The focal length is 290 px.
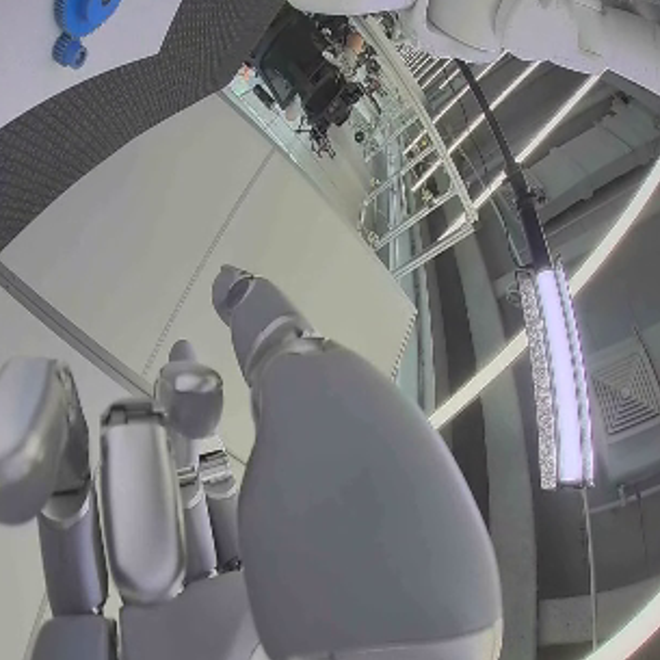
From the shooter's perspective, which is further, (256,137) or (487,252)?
(487,252)

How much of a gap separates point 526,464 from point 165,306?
2638mm

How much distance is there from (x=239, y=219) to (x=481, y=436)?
2.377 meters

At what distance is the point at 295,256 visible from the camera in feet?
4.174

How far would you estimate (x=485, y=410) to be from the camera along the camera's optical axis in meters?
2.481

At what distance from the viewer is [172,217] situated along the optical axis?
3.394ft

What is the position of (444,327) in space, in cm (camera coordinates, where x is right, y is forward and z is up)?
(115.9, 290.1, 4.4)

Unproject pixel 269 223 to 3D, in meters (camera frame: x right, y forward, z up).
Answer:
(-0.249, 1.231, 0.372)

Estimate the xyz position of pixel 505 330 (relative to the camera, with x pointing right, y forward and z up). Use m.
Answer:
(1.630, 2.525, 0.054)

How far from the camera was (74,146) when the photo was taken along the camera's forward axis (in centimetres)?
21.6

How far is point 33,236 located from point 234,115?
91.8cm

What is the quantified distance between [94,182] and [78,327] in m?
0.467

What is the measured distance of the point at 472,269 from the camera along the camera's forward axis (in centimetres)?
303.3

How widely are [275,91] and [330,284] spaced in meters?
1.239

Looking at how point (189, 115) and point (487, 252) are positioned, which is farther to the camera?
point (487, 252)

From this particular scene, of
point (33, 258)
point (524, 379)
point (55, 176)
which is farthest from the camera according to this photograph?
point (524, 379)

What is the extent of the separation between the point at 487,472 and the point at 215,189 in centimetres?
252.7

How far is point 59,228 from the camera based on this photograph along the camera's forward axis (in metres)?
0.777

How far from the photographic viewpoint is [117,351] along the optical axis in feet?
2.970

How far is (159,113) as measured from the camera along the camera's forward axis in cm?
37.6

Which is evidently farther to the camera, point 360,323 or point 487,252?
point 487,252

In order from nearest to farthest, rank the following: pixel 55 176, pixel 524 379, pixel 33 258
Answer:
pixel 55 176
pixel 33 258
pixel 524 379

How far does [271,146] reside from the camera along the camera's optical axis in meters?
1.208
